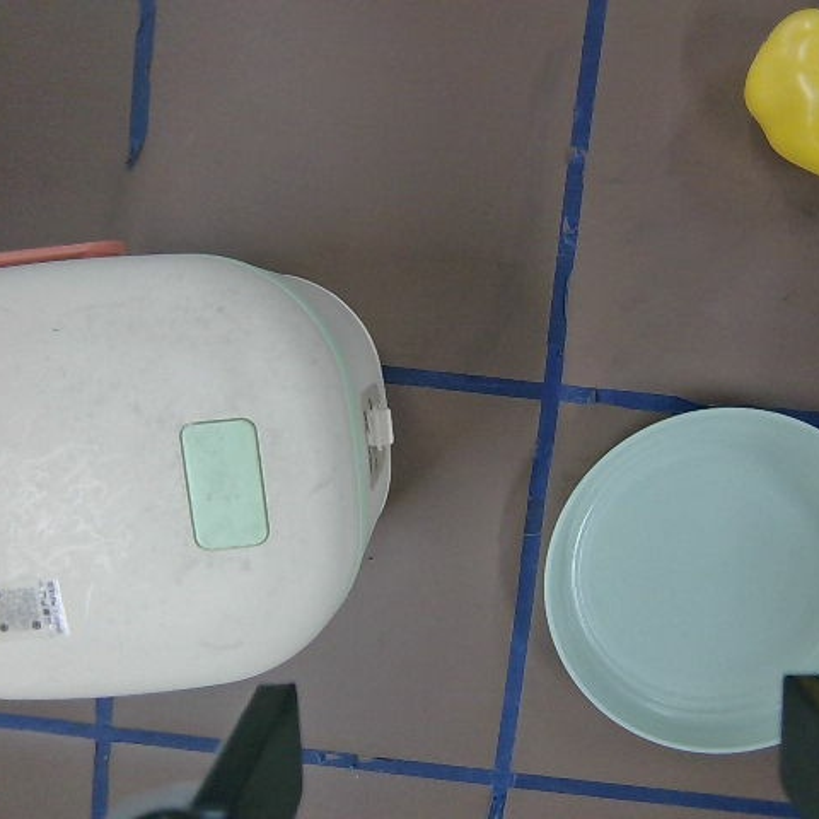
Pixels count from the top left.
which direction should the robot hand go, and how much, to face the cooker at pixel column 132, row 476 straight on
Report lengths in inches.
5.1 to the left and 1.0 up
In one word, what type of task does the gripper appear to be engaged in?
Manipulation
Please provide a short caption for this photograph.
A robot gripper's view shows kitchen items on a brown surface marked with blue tape.
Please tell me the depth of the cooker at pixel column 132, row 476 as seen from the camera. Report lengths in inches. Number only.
10.6
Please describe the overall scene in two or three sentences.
The photograph looks down on a brown surface divided by strips of blue tape. A white rice cooker with a pale green panel occupies the left side, a pale green plate lies at the lower right, and a shiny yellow object is partly visible at the upper right. Dark gripper fingers appear along the lower part of the image, and part of a reddish object extends from behind the rice cooker.
